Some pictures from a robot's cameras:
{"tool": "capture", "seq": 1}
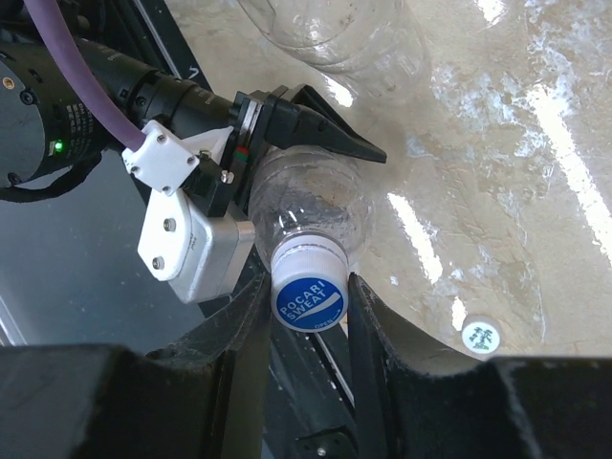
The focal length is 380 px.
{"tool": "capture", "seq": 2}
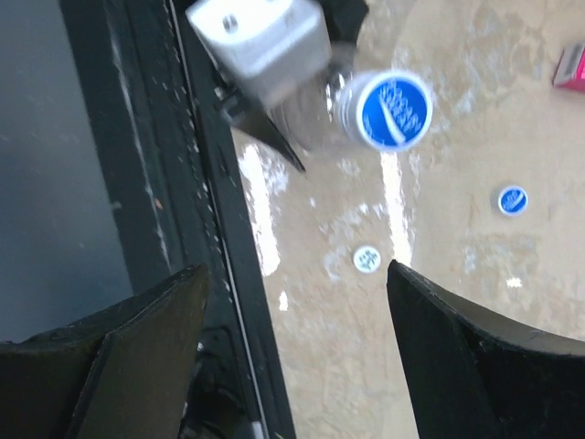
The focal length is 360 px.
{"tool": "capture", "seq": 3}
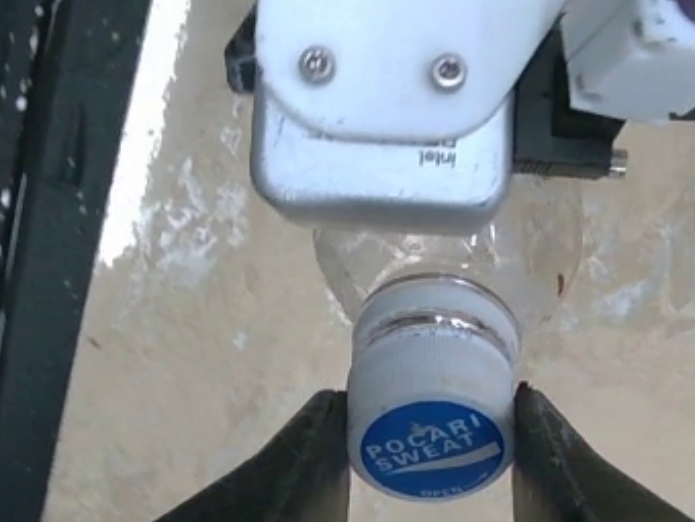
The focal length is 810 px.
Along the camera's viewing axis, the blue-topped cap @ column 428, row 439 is 13.1 centimetres out.
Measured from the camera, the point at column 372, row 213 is 12.9 centimetres away.
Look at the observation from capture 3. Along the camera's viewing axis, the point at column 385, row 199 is 12.5 centimetres out.
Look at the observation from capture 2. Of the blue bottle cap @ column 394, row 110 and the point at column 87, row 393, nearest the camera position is the point at column 87, row 393.
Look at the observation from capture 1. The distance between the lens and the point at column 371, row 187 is 32.6 centimetres.
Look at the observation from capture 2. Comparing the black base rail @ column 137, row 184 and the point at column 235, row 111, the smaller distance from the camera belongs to the point at column 235, row 111.
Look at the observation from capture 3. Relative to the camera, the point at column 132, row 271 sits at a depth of 37.6 centimetres.
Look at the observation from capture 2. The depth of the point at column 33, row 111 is 38.2 centimetres.
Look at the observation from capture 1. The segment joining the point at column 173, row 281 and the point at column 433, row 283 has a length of 23.0 centimetres.
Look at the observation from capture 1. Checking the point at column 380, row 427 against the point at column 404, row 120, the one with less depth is the point at column 380, row 427.
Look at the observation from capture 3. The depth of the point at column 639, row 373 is 38.8 centimetres.
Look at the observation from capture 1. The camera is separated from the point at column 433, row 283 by 32.2 centimetres.
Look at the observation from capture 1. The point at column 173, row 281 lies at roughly 16.2 centimetres from the camera.
